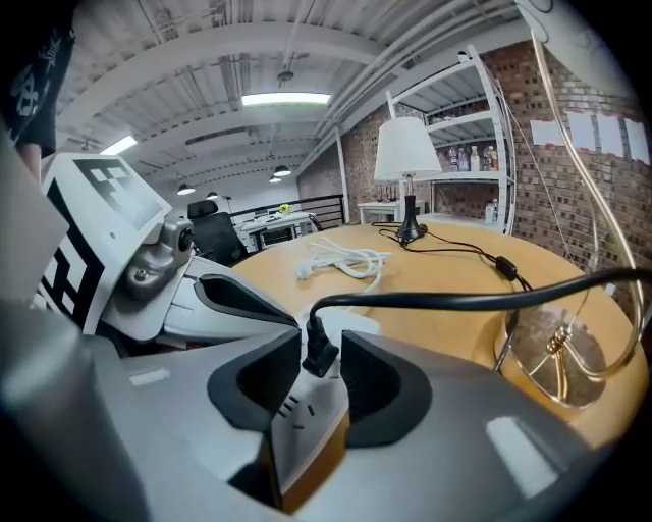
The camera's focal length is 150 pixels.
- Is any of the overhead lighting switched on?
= Yes, it's on.
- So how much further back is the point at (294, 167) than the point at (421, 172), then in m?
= 4.48
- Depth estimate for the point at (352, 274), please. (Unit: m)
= 0.27
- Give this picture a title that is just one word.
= Plugging
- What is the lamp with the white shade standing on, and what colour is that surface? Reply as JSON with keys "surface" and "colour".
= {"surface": "table", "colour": "light wood"}
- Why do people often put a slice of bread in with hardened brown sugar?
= The sugar takes up moisture from the bread and softens again.
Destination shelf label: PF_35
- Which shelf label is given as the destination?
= PF_35
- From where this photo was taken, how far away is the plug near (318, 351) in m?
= 0.10
